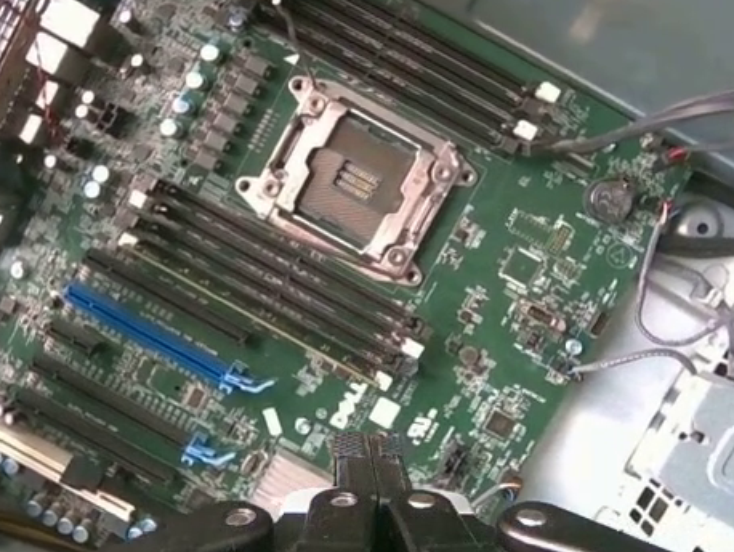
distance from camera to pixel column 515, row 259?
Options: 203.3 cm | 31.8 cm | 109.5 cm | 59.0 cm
31.8 cm
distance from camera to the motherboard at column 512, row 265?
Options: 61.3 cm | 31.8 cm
31.8 cm
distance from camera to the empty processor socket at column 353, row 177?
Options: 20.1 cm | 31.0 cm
31.0 cm
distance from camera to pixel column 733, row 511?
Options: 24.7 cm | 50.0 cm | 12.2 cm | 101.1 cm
24.7 cm
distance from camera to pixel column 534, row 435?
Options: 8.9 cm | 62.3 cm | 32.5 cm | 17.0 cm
32.5 cm
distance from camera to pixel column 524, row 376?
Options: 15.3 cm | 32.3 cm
32.3 cm
